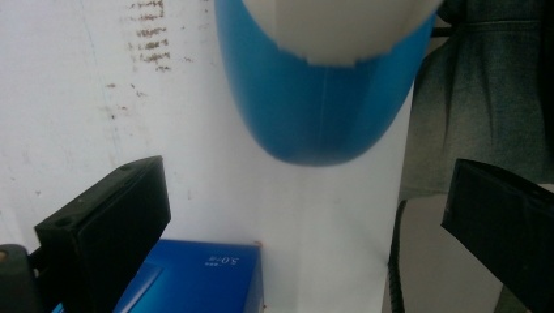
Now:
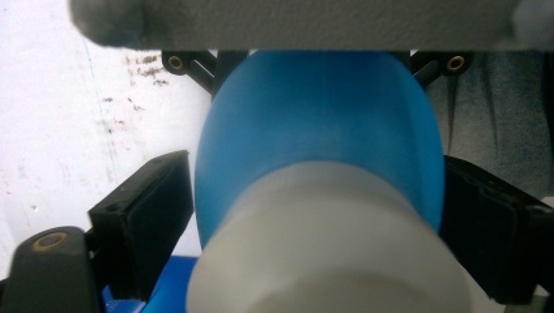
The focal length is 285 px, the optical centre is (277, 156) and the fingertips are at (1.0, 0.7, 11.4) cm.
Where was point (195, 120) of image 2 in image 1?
[197, 106]
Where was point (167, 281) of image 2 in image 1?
[168, 263]
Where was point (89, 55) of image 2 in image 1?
[92, 41]
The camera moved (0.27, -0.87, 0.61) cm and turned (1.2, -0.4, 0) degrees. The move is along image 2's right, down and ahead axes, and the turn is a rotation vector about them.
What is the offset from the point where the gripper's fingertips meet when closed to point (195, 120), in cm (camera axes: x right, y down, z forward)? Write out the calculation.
Match in image 1: (197, 106)
Lens distortion: small
Corrected for the turn = (197, 106) rotated by (-1.2, 0.4, 0) degrees = (199, 112)
Shift in y = 112 − 120 = -8 px, too small to triangulate
Estimated depth ≈ 27.3 cm
Right of the camera = (x − centre x) × depth / focal length = (195 − 277) × 27.3 / 285 = -7.9 cm
Down from the camera = (y − centre y) × depth / focal length = (120 − 156) × 27.3 / 285 = -3.4 cm
From the fingertips = (right, down, depth) − fingertips = (-7.9, -3.4, 27.3) − (1.0, 0.7, 11.4) = (-8.9, -4.1, 15.9) cm
Would the fingertips close on that exact spot? no
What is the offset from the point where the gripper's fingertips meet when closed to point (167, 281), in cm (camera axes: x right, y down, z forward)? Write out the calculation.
Match in image 1: (168, 263)
Lens distortion: small
Corrected for the turn = (168, 263) rotated by (-1.2, 0.4, 0) degrees = (169, 270)
Shift in y = 270 − 281 = -11 px
Pixels from centre = 270 − 156 = 114 px
Depth = (focal length × move down − pixels from centre × move ahead) / shift = (285 × (-0.87) − 114 × 0.61) / (-11) = (-247.95 − 69.54) / (-11) = -317.49 / (-11) = 28.9 cm
Right of the camera = (x − centre x) × depth / focal length = (167 − 277) × 28.9 / 285 = -11.2 cm
Down from the camera = (y − centre y) × depth / focal length = (281 − 156) × 28.9 / 285 = 12.7 cm
From the fingertips = (right, down, depth) − fingertips = (-11.2, 12.7, 28.9) − (1.0, 0.7, 11.4) = (-12.2, 12.0, 17.5) cm
Would the fingertips close on that exact spot? no
